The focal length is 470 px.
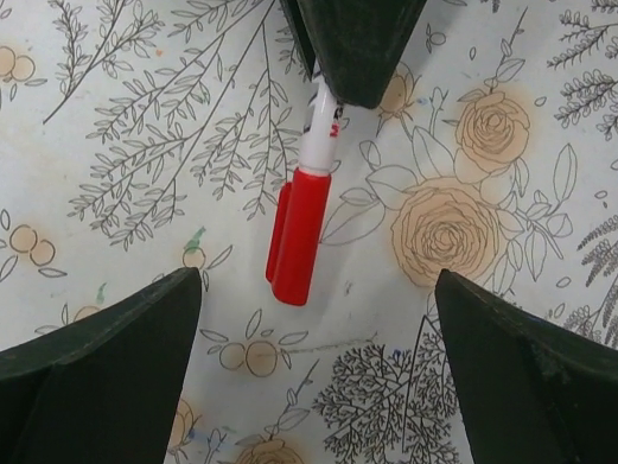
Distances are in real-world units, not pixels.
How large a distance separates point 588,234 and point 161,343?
148mm

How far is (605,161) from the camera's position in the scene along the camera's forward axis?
6.42 inches

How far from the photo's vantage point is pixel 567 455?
72mm

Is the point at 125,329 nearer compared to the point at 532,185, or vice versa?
the point at 125,329

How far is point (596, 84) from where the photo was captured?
162 millimetres

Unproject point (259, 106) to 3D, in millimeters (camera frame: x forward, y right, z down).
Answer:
(161, -17, -43)

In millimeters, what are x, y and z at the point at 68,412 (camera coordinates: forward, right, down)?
(77, -39, 29)

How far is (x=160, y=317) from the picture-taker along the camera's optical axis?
11.9 cm

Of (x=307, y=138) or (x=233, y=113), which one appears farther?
(x=233, y=113)

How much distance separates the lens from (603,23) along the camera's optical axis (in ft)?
0.529

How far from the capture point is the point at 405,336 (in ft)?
0.540

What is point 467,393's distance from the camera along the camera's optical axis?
0.121 m

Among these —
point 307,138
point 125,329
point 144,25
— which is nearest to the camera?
point 125,329

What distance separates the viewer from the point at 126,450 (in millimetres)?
99

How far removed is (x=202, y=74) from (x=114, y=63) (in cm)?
3.0

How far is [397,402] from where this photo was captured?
165 millimetres

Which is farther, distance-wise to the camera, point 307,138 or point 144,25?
point 144,25

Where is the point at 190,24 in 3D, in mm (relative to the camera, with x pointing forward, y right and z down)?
(159, -41, -71)

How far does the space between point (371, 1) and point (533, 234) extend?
104mm

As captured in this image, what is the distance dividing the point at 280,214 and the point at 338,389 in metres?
0.068

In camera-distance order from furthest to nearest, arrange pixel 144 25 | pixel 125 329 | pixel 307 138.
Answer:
pixel 144 25
pixel 307 138
pixel 125 329

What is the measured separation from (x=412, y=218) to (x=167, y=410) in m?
0.098

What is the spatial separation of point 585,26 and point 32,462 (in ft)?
0.652
